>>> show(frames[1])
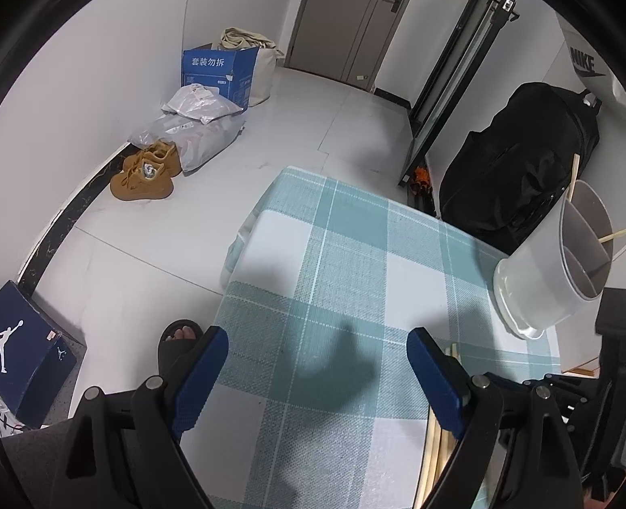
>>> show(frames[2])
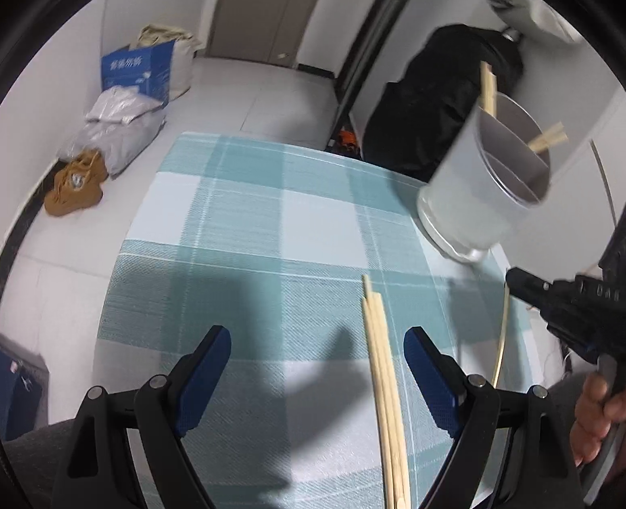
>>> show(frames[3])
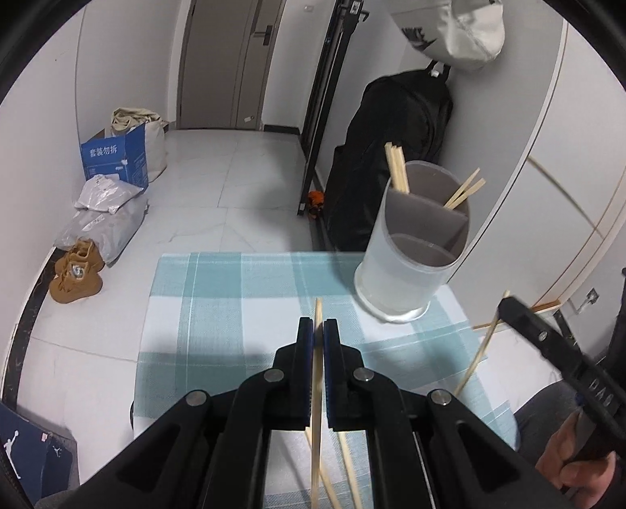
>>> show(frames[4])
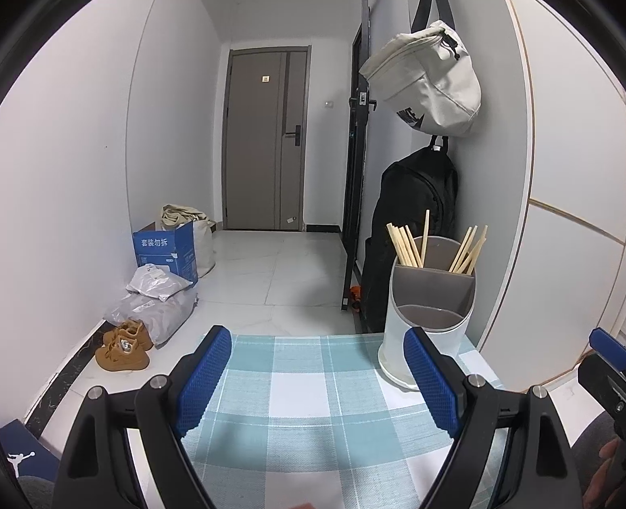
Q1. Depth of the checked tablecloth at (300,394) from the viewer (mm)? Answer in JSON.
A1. {"answer_mm": 272}

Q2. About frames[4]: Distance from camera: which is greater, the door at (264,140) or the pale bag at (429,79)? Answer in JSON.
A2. {"answer": "door"}

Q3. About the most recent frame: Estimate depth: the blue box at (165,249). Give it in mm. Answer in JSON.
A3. {"answer_mm": 1107}

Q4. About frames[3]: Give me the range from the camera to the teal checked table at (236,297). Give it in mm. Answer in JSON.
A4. {"answer_mm": 289}

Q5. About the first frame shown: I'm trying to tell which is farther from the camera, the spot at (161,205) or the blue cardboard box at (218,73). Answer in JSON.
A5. {"answer": "blue cardboard box at (218,73)"}

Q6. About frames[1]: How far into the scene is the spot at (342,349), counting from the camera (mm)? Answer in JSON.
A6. {"answer_mm": 163}

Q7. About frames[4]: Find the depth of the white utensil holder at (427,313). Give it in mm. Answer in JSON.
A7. {"answer_mm": 260}

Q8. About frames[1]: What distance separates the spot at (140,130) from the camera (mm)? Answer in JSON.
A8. {"answer_mm": 721}

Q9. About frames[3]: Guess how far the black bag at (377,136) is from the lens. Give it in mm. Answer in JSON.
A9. {"answer_mm": 453}

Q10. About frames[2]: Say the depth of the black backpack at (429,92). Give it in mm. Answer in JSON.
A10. {"answer_mm": 359}

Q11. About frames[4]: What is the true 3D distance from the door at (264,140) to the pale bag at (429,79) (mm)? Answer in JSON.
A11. {"answer_mm": 2197}

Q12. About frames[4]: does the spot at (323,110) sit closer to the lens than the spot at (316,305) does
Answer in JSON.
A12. {"answer": false}

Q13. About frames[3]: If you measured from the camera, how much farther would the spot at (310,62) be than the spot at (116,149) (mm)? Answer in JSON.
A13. {"answer_mm": 985}

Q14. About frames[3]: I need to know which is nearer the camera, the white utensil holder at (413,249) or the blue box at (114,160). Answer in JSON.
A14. {"answer": "white utensil holder"}

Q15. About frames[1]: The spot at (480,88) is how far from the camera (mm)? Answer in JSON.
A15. {"answer_mm": 689}

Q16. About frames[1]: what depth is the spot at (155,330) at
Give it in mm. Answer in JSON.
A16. {"answer_mm": 489}

